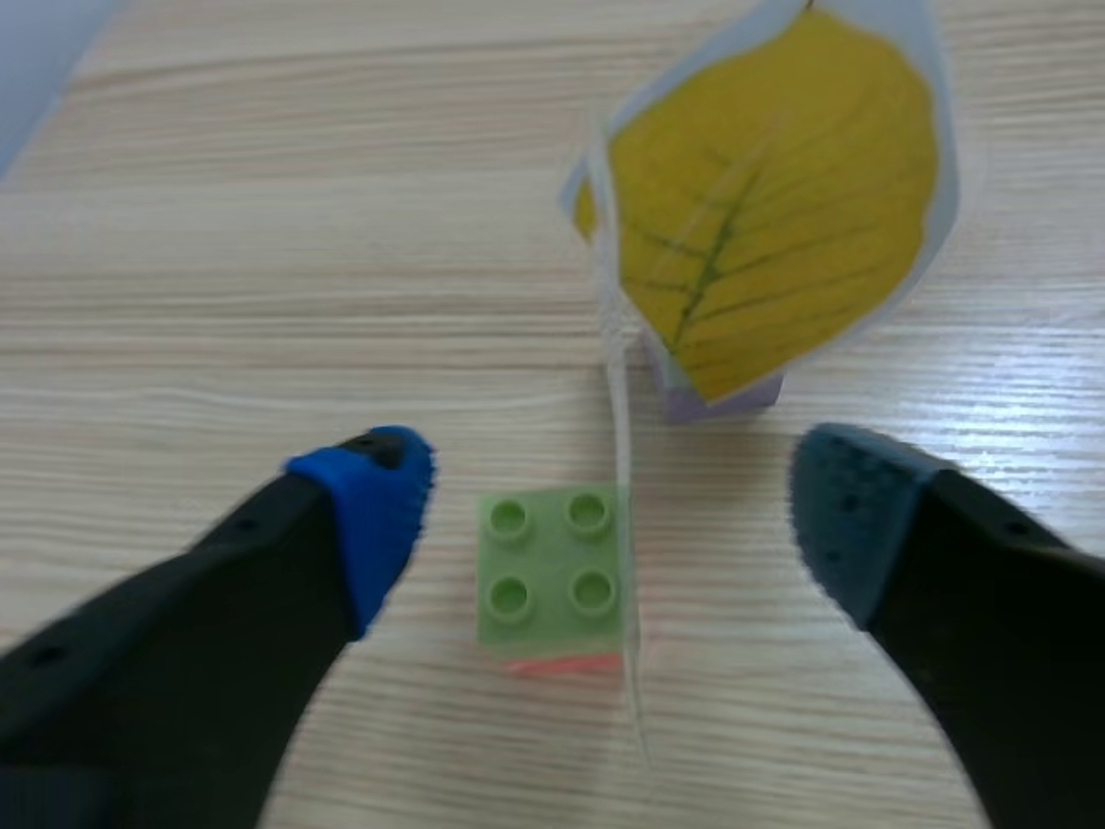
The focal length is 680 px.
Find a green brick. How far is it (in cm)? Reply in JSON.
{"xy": [546, 570], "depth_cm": 13.2}
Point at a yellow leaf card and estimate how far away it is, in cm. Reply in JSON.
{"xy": [784, 173], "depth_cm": 11.5}
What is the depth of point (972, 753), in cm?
8.8
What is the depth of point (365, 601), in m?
0.112
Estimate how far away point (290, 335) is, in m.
0.227
